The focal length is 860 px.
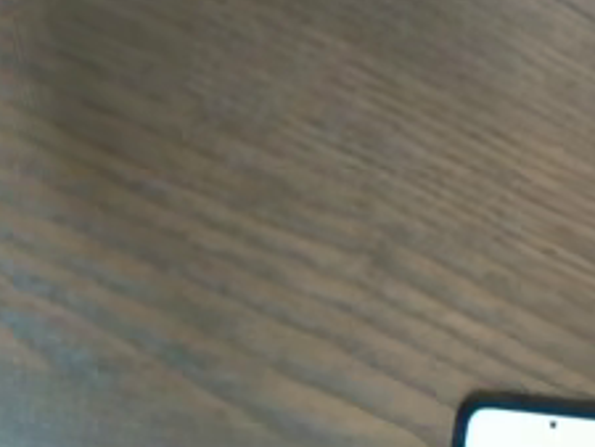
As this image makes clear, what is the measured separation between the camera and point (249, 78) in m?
0.30

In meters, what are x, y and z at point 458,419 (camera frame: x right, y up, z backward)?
(0.060, -0.072, -0.311)

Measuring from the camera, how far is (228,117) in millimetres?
298

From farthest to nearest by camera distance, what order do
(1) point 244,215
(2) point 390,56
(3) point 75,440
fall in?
1. (2) point 390,56
2. (1) point 244,215
3. (3) point 75,440

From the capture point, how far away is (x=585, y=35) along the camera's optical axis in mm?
342

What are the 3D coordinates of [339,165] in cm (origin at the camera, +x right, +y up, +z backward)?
(1.5, 2.0, -30.8)

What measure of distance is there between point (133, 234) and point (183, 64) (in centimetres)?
5.9

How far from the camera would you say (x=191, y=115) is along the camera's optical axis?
29.5 centimetres

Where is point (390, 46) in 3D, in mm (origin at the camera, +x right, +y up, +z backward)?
(34, 64, -317)

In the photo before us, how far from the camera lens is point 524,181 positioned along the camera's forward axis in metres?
0.33

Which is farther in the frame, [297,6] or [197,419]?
[297,6]

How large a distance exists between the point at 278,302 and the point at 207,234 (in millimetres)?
34

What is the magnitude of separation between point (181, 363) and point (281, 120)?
90mm

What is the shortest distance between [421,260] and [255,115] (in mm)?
79

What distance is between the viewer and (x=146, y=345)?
0.931 feet

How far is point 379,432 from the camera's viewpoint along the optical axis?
30.3cm

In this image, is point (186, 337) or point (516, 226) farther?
point (516, 226)

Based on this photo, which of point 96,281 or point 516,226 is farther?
point 516,226

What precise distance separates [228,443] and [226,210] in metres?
0.08

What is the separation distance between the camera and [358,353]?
304mm

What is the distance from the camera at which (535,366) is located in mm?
323

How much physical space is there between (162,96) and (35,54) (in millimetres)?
41

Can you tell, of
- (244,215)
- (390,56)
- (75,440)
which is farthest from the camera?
(390,56)
